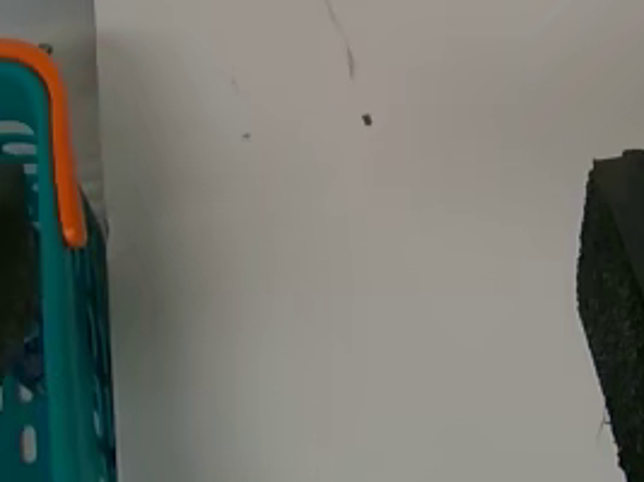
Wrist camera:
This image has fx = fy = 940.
Operator: Give me the range from the camera to the point at 601,478. In millimeters, please. Format: JSON
Robot: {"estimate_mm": 367}
Operator: Say how far the point at 172,307 is from the point at 174,391. In millimeters, please. Format: JSON
Robot: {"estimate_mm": 37}
Operator: Need depth of the point at 322,56 from the camera. In millimeters, please. Format: JSON
Robot: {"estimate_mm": 458}
Operator: What distance is there between the point at 601,478 and the point at 459,22? In millimeters, please. Format: JSON
Robot: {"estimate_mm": 218}
Operator: Work out how far the point at 322,56 is from the point at 124,90. In millimeters, please. Format: JSON
Robot: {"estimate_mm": 100}
Operator: What's the z-distance of the point at 124,90 from the camera? In millimeters, please. Format: JSON
Robot: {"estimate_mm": 467}
Operator: More than 1100 millimetres between the camera and the point at 459,22? Format: JSON
Robot: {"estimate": false}
Operator: Estimate the camera's range to the point at 317,140. In millimeters, please. Format: JSON
Robot: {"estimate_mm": 441}
